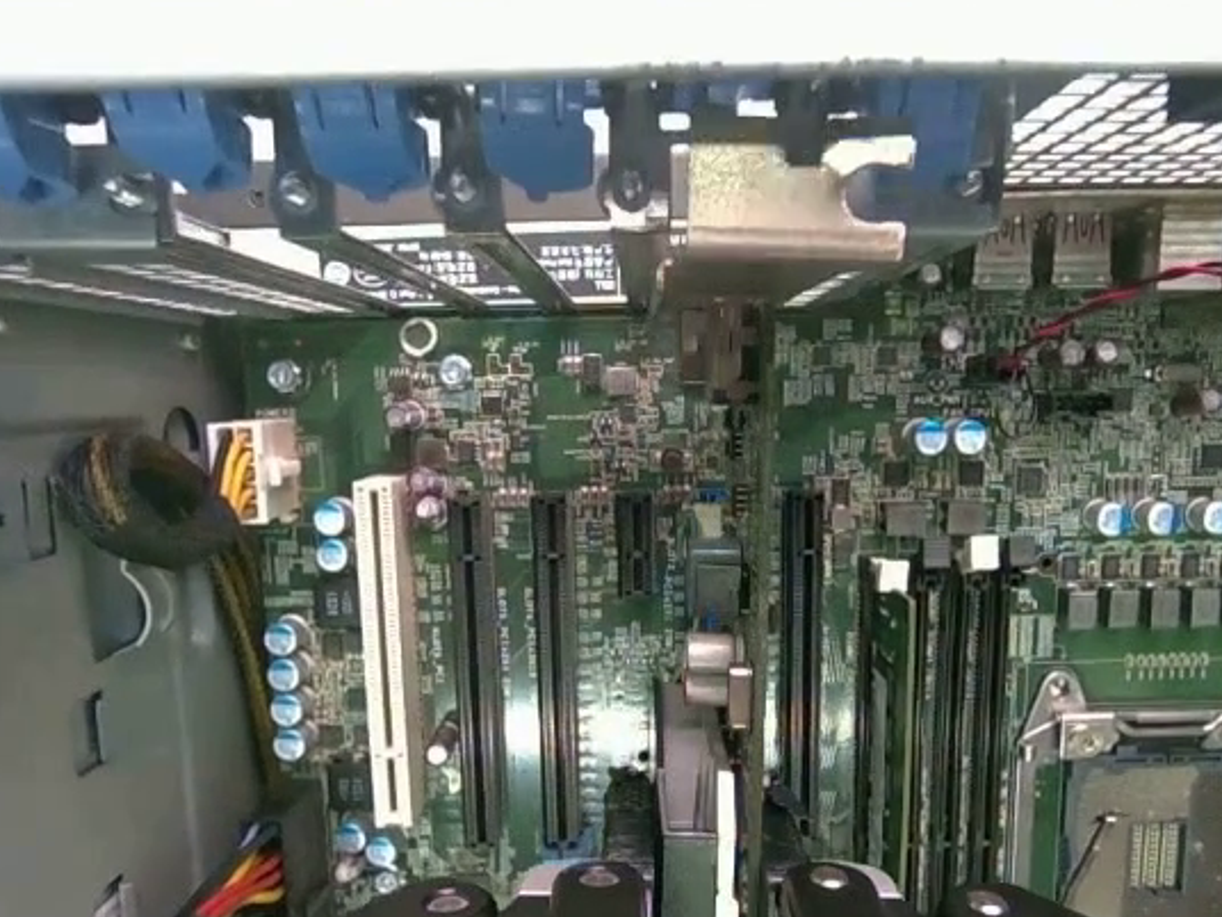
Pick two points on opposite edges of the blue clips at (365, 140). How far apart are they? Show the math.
True size ≈ 1.3 cm
Opposite edges: (304, 145), (425, 137)
Size in pixels = √((425 - 304)² + (145 - 137)²) = 121 px
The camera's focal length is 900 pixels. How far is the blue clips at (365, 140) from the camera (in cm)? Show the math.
Depth = focal length · true size / size in pixels = 900 · 1.3 / 121 = 9.7 cm
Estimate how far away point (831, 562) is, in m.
0.225
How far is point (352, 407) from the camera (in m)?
0.220
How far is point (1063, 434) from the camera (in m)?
0.221
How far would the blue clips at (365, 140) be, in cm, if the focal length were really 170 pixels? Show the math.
Depth = focal length · true size / size in pixels = 170 · 1.3 / 121 = 1.8 cm
